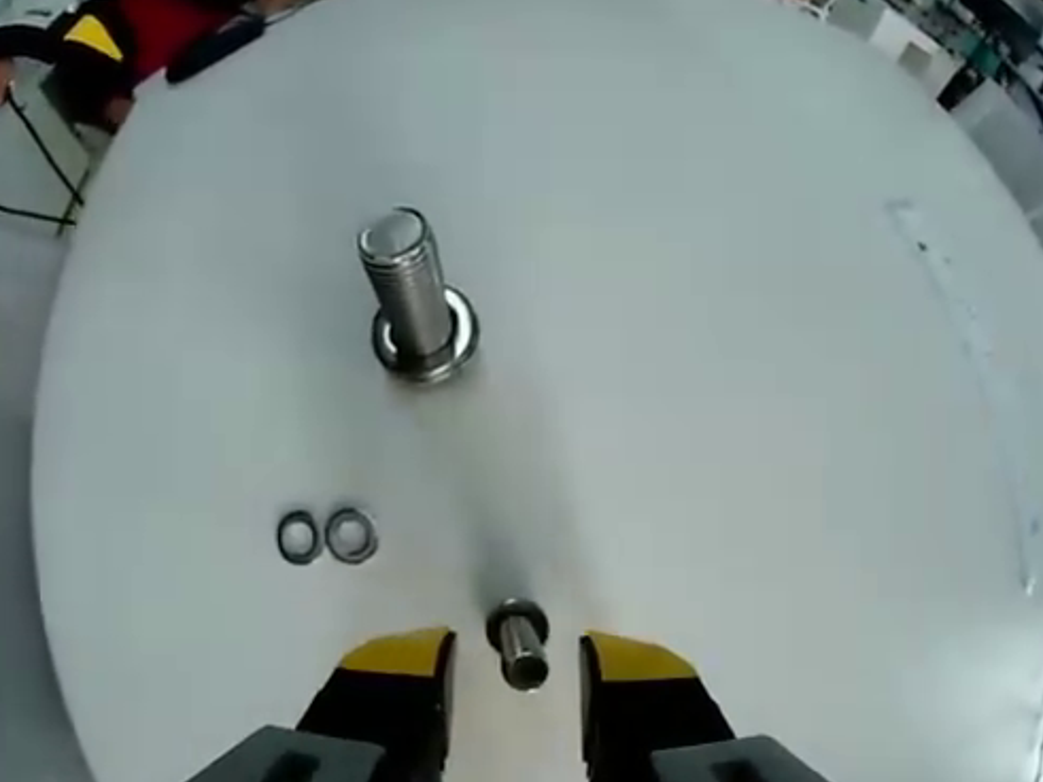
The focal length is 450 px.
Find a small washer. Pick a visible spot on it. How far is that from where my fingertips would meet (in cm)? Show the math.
Where the fingertips would meet: pixel (511, 647), depth ≈ 12.5 cm
Small washer: pixel (347, 517), depth ≈ 14.5 cm
Ahead = object depth − fingertip depth = 14.5 − 12.5 = 2.0 cm
Right of the fingertips ≈ -5.5 cm
Down from the fingertips ≈ -3.6 cm
Distance = √(ahead² + right² + down²) = √(2.0² + (-5.5)² + (-3.6)²) = 6.9 cm
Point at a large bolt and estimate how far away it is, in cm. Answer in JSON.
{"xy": [423, 324], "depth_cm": 12.4}
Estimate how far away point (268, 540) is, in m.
0.14
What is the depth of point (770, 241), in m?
0.18
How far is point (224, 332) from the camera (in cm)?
16.4
